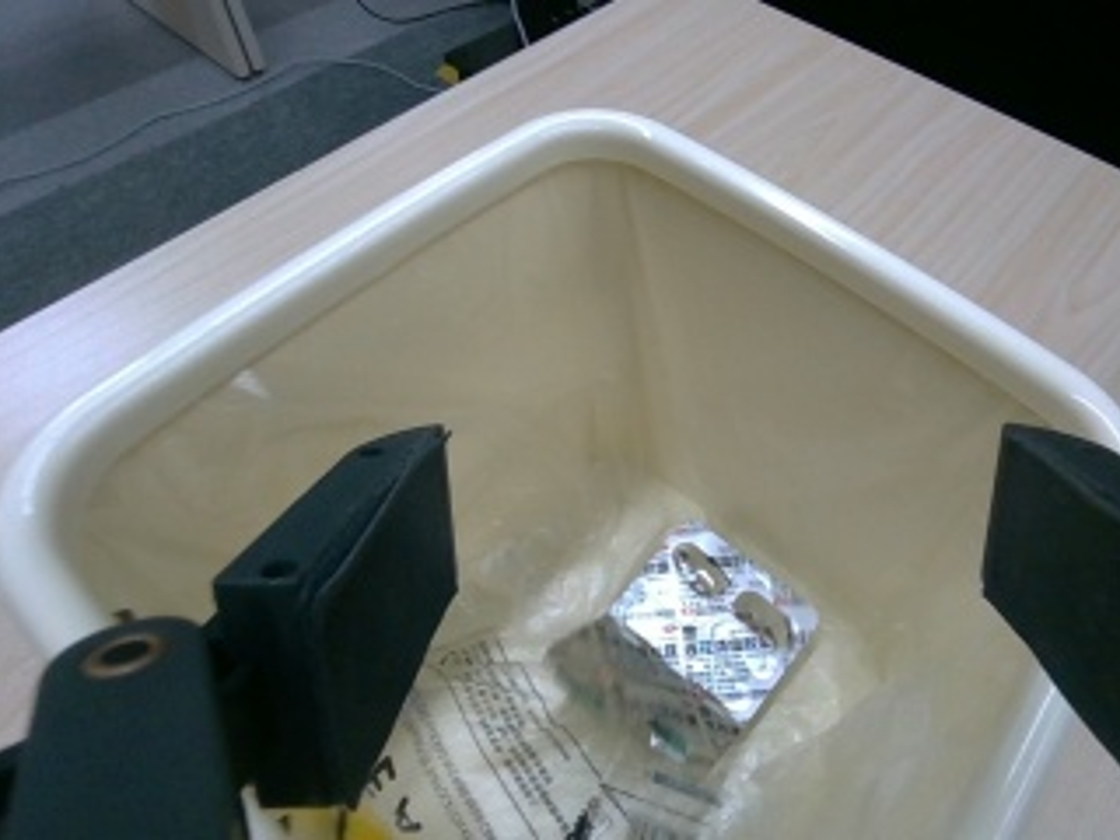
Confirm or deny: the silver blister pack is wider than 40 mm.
yes
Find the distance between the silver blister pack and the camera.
Roughly 246 mm from the viewpoint.
